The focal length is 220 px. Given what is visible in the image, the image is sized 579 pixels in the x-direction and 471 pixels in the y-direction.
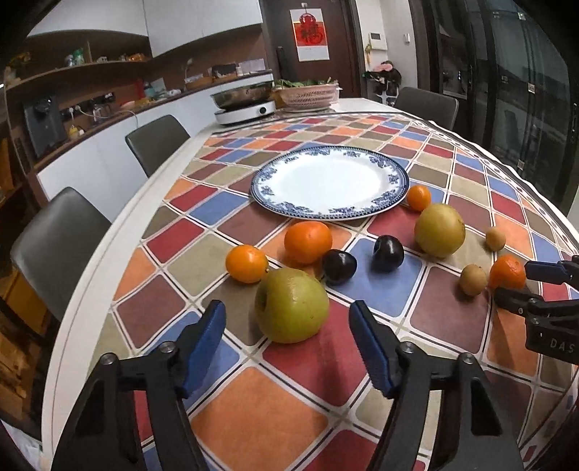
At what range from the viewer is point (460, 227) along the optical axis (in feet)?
0.485

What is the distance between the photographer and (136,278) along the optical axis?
21.9 cm

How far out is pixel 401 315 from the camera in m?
0.146

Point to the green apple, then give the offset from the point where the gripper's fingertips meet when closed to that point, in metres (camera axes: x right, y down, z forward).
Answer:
(291, 305), offset (0.003, -0.001, -0.008)

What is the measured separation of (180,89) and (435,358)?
2.488 meters

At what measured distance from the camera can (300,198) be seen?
273 millimetres

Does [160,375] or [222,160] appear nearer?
[160,375]

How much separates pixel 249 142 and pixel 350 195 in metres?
0.365

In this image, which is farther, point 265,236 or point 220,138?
point 220,138

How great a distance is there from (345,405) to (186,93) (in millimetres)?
2225

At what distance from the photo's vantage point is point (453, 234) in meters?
0.148

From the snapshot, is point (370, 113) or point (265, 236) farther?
point (370, 113)

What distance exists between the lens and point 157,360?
0.198ft

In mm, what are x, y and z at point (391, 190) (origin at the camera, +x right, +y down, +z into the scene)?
(129, -69, 248)

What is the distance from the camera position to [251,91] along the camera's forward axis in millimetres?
658

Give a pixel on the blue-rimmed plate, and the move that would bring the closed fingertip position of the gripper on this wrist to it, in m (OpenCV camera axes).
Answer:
(330, 183), offset (0.060, -0.121, 0.163)

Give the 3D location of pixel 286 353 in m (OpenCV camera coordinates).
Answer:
(0.000, 0.074, 0.142)

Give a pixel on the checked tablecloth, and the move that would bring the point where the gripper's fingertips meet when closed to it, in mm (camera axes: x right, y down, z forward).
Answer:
(326, 366), offset (26, 45, 0)

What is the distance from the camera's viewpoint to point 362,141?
42.2 centimetres

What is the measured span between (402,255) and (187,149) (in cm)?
68.9
